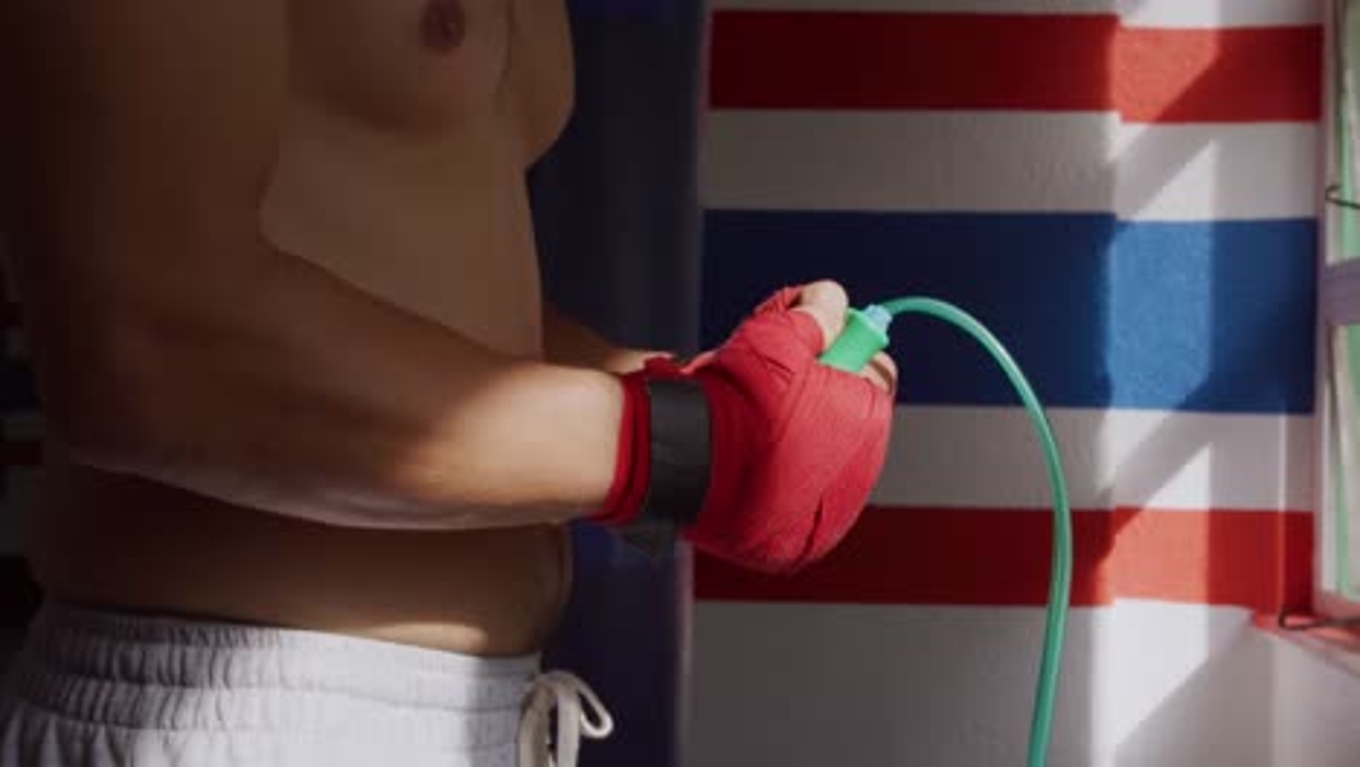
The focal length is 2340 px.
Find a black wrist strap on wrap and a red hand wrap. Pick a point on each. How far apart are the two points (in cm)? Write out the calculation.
Black wrist strap on wrap: at (672, 466), depth ~ 106.3 cm
Red hand wrap: at (768, 443), depth ~ 107.4 cm
Gap across the image ~ 4.5 cm
Depth gap = 107.4 - 106.3 = 1.1 cm
Straight-line distance = sqrt(gap across the image**2 + depth gap**2) = sqrt(4.5**2 + 1.1**2) = 4.6 cm
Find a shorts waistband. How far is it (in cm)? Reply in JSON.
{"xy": [260, 681], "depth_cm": 106.3}
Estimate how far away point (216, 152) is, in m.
0.990
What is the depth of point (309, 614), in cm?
108.3
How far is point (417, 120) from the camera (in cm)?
111.8
